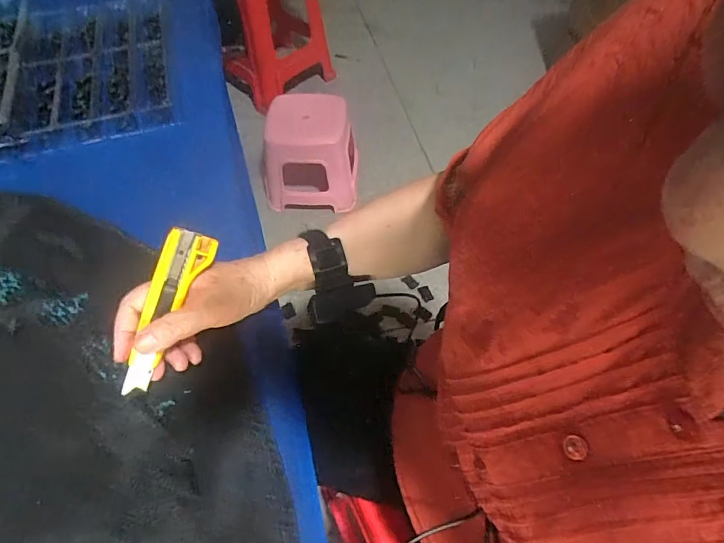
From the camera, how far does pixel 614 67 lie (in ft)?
0.750

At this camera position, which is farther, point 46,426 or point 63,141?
point 63,141

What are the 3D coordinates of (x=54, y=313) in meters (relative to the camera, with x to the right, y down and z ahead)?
(-0.320, 0.044, 0.450)

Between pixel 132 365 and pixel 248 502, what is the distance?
154mm

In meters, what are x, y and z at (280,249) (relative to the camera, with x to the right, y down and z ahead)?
(-0.080, -0.022, 0.425)

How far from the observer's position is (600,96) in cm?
23.3

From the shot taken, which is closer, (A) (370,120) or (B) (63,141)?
(B) (63,141)

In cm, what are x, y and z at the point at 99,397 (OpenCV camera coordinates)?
(-24.3, 11.7, 40.0)

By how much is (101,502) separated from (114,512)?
1.4cm

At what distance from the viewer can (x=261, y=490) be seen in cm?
36.1

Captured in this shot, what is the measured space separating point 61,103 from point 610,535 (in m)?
0.790

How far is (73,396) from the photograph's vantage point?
40.4cm

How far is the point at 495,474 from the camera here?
251 mm

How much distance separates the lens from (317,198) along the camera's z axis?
141.8 centimetres

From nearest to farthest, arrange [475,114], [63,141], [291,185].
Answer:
[63,141]
[291,185]
[475,114]

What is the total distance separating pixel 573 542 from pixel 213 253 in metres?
0.328

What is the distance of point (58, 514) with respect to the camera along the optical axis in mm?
351

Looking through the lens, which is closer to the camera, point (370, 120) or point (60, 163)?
point (60, 163)

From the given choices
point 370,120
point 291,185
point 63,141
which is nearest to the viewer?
point 63,141

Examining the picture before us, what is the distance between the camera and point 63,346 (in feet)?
1.429

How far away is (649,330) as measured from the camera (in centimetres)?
20.2

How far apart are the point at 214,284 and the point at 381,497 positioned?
36.8cm

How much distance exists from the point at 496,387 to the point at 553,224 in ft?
0.333
